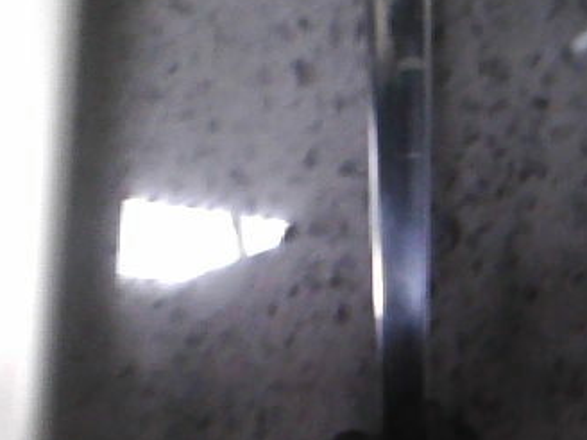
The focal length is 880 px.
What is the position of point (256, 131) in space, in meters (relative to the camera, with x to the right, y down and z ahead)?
(-0.005, -0.012, 0.119)

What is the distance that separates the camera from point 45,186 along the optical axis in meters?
0.12

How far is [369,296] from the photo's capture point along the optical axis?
122 millimetres

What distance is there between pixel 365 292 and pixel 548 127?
3.3cm

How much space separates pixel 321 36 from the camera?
0.12 m

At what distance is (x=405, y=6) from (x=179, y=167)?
37mm

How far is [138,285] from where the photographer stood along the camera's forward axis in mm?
124

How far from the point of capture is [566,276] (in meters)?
0.12

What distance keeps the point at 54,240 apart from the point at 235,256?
24 millimetres

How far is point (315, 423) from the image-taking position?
12.6 centimetres

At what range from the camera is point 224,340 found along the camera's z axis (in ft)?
0.41

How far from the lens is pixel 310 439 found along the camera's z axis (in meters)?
0.13

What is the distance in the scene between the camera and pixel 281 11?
116 millimetres

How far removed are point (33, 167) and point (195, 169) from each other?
21 millimetres

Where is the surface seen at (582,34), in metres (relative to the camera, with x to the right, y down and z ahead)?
(0.038, -0.024, 0.113)

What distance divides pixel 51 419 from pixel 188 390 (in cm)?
2.0

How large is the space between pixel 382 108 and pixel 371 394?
4.0cm

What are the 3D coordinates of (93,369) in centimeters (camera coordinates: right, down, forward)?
(-2.8, 2.1, 12.7)
